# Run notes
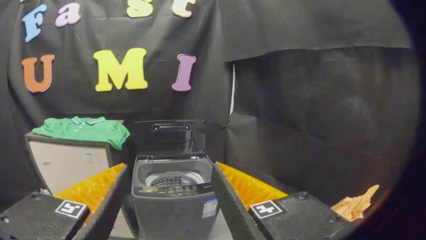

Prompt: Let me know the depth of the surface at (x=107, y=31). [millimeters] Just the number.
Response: 805

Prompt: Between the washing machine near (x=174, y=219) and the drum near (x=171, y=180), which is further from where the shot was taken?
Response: drum

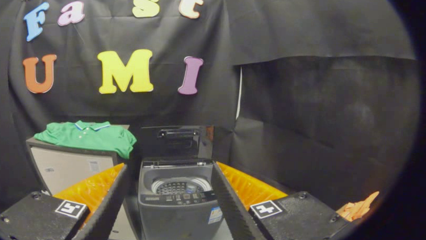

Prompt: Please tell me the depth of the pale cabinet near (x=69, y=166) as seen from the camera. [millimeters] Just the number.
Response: 405

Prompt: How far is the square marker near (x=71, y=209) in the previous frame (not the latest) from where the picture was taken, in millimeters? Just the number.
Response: 54

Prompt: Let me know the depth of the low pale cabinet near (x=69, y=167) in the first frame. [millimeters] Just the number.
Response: 432

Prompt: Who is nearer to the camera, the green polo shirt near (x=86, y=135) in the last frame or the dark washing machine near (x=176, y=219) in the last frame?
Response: green polo shirt

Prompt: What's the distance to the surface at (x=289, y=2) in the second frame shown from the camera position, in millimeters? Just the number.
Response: 549

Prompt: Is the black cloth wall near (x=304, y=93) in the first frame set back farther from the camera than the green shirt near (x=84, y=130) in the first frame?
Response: Yes.

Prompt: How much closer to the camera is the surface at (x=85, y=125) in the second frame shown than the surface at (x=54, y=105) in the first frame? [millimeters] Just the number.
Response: 203

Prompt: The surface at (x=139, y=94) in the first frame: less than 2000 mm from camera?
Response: Yes.

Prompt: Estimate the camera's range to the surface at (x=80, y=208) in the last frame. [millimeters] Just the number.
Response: 60

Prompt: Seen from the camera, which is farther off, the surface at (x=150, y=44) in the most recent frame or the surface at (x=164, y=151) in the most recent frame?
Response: surface at (x=150, y=44) in the most recent frame

